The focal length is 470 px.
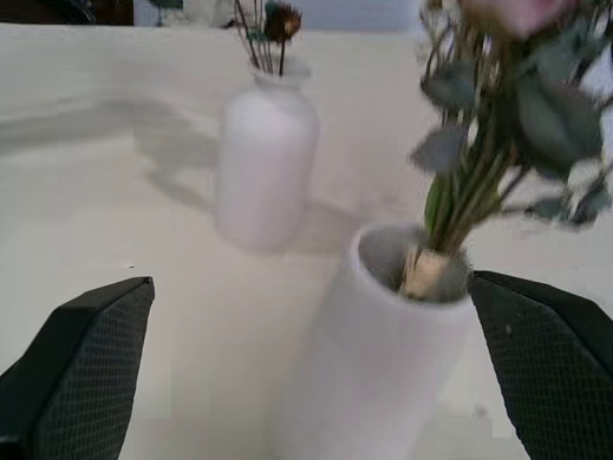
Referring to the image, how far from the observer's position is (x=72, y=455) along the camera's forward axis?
0.198 feet

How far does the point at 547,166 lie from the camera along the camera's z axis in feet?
0.518

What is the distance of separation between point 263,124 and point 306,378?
175 millimetres

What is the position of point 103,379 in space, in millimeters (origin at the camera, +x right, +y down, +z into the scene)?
(-32, 24, 71)

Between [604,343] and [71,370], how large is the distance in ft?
0.247

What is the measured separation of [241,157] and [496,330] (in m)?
0.260

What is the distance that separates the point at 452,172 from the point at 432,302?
0.057 m

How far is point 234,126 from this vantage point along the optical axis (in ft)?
1.054

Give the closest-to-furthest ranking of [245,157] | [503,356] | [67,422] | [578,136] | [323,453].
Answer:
1. [67,422]
2. [503,356]
3. [578,136]
4. [323,453]
5. [245,157]

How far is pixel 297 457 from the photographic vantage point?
0.752ft

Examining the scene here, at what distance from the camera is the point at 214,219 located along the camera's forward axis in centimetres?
37.9

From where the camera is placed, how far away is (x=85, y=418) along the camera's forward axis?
64mm

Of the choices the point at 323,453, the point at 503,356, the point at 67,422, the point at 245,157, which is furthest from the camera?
the point at 245,157

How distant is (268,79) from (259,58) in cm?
2.2

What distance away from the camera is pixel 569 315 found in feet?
0.242

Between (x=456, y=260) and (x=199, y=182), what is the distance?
0.963ft

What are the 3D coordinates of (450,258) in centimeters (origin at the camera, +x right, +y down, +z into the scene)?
(5.8, 1.2, 19.2)

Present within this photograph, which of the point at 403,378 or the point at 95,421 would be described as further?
the point at 403,378

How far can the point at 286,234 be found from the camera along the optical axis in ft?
1.236

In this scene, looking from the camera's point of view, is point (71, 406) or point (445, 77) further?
point (445, 77)

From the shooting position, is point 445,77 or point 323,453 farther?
point 323,453

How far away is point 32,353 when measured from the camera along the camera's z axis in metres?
0.062

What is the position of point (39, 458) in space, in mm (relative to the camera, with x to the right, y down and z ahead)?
(-33, 28, 54)
